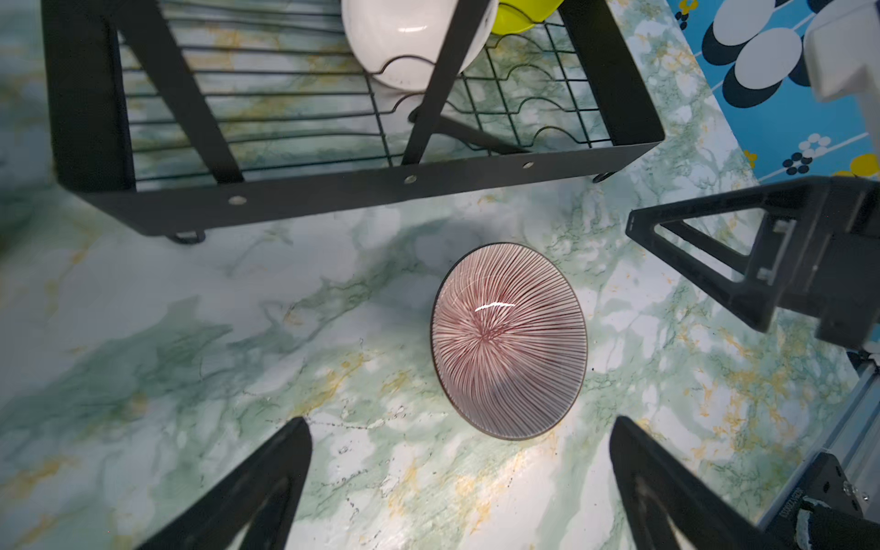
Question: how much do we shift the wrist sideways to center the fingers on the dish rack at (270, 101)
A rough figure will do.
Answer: 6 in left.

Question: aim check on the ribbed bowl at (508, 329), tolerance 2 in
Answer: No.

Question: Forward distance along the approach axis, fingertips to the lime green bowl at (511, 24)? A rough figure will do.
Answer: 14 in.

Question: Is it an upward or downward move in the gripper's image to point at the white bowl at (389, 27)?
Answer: Up.

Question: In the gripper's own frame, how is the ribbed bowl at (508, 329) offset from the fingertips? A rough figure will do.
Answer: 2 in right / 3 in down / 5 in forward.

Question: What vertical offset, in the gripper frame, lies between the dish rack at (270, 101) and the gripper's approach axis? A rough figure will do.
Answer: 3 in up.

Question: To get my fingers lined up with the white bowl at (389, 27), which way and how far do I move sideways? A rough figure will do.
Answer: 2 in left.

